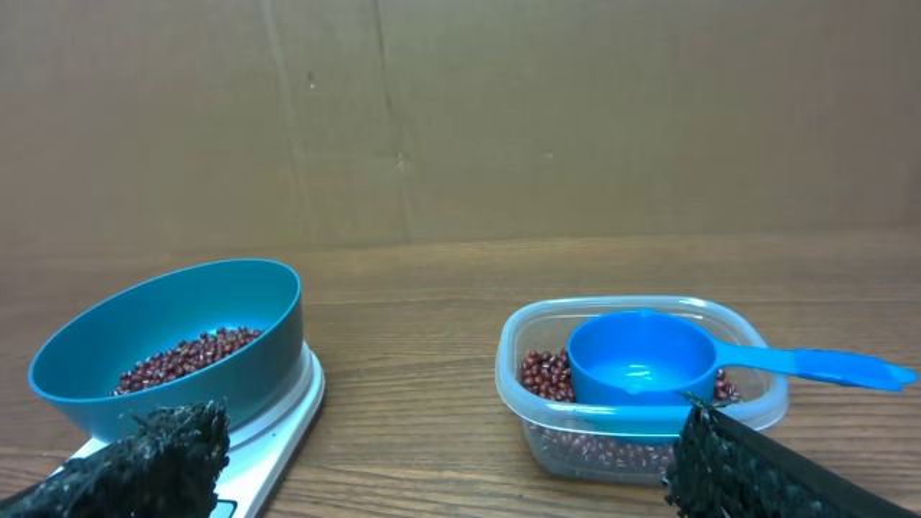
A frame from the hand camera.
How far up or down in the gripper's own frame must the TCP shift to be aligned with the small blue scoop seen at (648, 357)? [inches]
4.9 inches down
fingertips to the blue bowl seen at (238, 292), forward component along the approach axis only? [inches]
10.7 inches
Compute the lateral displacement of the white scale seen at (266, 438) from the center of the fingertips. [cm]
13.0 centimeters left
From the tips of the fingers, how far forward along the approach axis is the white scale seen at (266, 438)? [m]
0.163 meters
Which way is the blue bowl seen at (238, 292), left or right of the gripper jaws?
left
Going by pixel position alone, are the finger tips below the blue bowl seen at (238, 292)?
yes
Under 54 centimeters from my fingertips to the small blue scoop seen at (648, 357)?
yes
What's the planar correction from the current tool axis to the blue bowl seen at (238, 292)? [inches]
7.3 inches left, then 4.7 inches down
